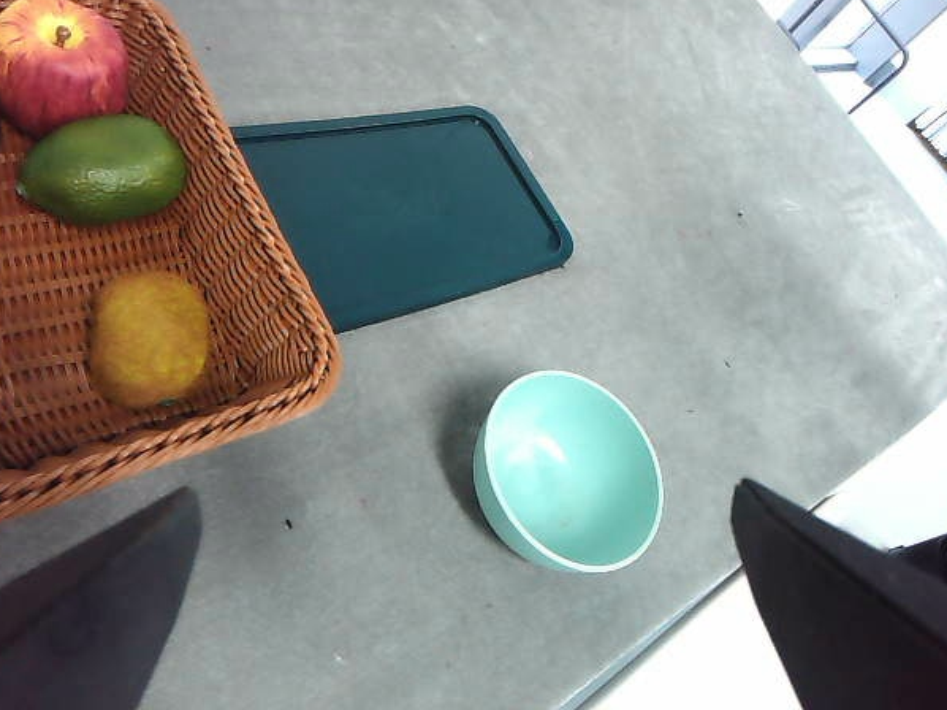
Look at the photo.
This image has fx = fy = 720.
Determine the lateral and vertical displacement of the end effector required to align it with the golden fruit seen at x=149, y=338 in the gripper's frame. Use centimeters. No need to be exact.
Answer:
15cm to the left, 5cm down
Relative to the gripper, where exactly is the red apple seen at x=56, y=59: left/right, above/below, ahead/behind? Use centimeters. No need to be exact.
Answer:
21cm to the left, 7cm up, 29cm forward
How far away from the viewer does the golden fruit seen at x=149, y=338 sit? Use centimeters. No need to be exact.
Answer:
approx. 34cm
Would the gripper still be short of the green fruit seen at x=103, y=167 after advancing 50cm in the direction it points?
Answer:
nope
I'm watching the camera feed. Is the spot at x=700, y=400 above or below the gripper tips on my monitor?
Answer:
above
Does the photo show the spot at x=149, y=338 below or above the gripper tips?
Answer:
above
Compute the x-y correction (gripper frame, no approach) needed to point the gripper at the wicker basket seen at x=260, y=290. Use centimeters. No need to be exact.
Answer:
11cm to the left, 5cm down
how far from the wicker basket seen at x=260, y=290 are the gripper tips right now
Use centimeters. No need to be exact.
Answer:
approx. 30cm
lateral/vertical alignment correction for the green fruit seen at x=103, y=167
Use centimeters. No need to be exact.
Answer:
19cm to the left, 2cm up
